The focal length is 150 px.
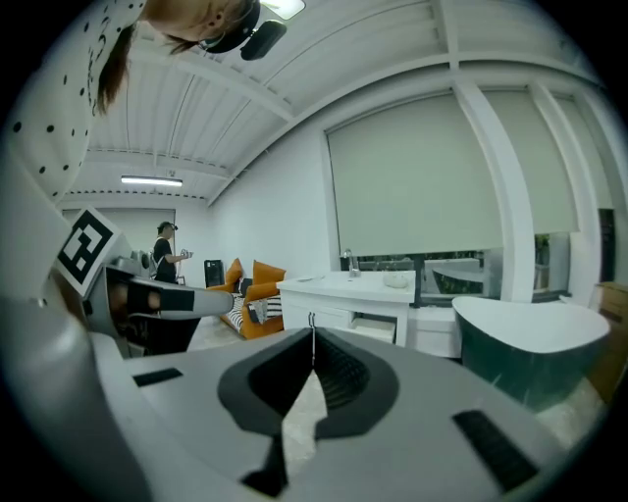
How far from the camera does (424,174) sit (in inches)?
40.89

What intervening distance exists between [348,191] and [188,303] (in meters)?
1.623

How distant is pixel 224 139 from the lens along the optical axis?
1.751 meters

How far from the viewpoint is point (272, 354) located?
0.064 meters

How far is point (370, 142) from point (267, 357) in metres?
1.829

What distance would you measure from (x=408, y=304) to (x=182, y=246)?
4608mm

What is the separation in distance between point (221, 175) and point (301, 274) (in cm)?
255.9

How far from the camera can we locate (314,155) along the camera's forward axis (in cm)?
152.4

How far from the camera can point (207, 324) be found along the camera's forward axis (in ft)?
6.293

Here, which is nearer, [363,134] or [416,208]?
[416,208]

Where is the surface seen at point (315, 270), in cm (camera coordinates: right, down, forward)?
(0.8, 19.8, 158.9)

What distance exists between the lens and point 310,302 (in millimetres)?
1042

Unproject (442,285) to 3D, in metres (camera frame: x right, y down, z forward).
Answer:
(1.659, 0.441, 1.548)

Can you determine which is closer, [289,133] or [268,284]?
[268,284]

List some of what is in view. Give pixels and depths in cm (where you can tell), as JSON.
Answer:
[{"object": "cabinet", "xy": [339, 300], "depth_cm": 90.4}, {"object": "dark green bathtub", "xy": [535, 343]}]

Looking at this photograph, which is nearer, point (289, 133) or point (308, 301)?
point (308, 301)

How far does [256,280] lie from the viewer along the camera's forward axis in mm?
1613

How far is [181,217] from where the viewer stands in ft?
10.014
